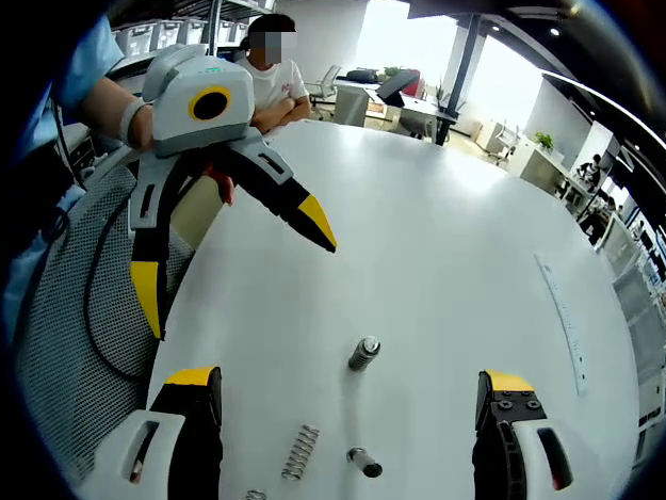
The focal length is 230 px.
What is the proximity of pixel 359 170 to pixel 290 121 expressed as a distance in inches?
28.19

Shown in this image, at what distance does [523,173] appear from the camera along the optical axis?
2.354 meters

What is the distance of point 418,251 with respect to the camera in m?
0.286

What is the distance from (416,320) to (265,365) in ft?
0.514

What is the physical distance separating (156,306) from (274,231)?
195mm

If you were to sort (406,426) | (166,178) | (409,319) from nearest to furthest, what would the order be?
(166,178) → (406,426) → (409,319)

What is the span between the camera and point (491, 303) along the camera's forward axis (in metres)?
0.238

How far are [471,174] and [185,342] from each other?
68.1cm

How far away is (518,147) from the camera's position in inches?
94.69

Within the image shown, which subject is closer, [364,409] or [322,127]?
[364,409]

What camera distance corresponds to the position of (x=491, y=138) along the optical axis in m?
3.007

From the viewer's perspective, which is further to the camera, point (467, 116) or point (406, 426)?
point (467, 116)

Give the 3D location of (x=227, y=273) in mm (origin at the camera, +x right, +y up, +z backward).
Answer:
(-120, -25, -235)

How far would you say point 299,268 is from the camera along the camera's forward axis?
0.819ft

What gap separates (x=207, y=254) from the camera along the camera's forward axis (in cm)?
25.0

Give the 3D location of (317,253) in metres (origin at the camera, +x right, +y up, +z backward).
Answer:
(-0.019, -0.004, -0.266)

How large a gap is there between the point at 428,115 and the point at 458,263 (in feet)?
2.015

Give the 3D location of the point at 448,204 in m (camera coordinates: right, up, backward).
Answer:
(0.212, 0.088, -0.375)

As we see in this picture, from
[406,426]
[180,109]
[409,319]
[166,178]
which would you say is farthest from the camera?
[409,319]

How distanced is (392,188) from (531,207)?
0.479 meters

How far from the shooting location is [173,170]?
0.123 meters

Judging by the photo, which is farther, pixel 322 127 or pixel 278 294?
pixel 322 127

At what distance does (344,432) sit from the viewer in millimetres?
141
